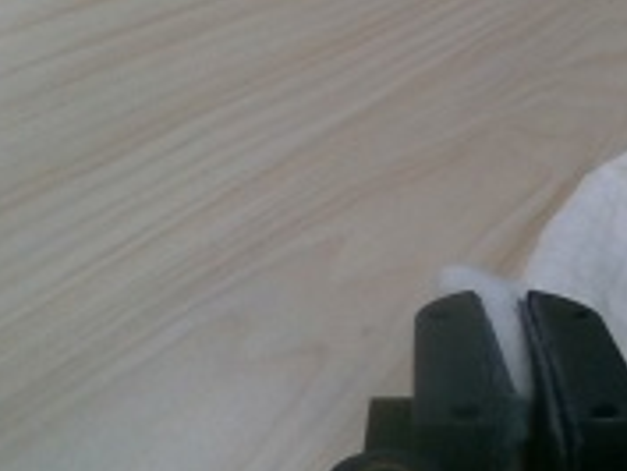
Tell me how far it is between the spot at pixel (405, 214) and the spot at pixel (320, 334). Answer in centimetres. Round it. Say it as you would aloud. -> Five centimetres.
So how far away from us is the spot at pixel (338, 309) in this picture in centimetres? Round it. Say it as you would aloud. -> Twenty-two centimetres.
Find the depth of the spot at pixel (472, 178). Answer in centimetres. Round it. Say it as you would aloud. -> Twenty-six centimetres.
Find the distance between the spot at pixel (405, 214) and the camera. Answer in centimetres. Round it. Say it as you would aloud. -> Twenty-four centimetres.
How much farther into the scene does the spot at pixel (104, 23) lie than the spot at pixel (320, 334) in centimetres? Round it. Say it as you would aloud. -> Five centimetres.
